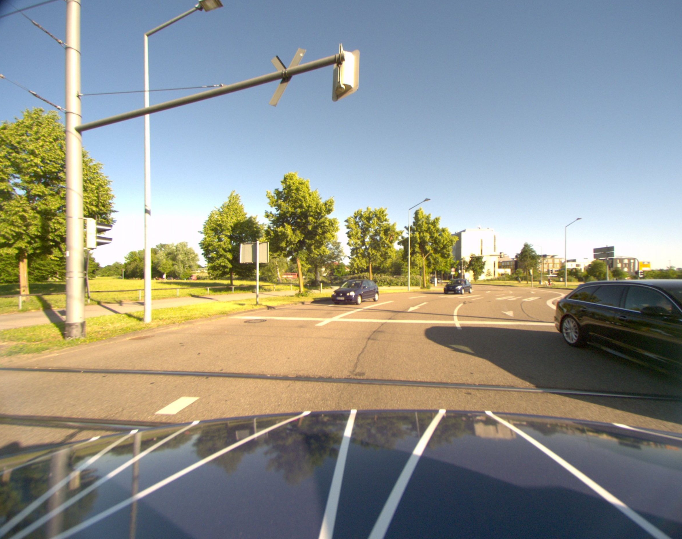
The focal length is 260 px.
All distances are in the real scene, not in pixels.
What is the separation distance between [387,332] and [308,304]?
337 inches

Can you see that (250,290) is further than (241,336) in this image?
Yes

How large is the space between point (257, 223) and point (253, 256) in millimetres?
11425

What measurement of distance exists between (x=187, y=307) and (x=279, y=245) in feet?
26.8

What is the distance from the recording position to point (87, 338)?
7.63 m

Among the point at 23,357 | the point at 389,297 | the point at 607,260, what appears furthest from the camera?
the point at 607,260

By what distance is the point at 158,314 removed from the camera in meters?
11.8

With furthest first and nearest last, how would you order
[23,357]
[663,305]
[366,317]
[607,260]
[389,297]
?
1. [607,260]
2. [389,297]
3. [366,317]
4. [23,357]
5. [663,305]

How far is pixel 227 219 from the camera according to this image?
77.8 feet

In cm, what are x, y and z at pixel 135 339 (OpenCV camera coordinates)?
(-560, 192, 743)

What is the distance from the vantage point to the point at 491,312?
13.2m

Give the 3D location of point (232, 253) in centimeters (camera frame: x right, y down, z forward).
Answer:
(-918, -134, 2309)

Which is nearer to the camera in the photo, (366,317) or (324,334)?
(324,334)

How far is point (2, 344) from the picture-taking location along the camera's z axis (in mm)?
7121

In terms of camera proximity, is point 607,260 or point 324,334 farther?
point 607,260

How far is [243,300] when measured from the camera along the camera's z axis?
18.5 meters

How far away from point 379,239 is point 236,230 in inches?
529

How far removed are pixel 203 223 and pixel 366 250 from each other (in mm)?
15804

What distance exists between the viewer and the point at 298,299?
1913 centimetres

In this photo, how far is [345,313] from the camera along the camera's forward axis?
12.2 metres

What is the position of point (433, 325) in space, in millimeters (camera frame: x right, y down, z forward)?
(3491, 2102, 9607)

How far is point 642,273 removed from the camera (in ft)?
151

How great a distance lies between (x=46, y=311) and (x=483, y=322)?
62.7 feet
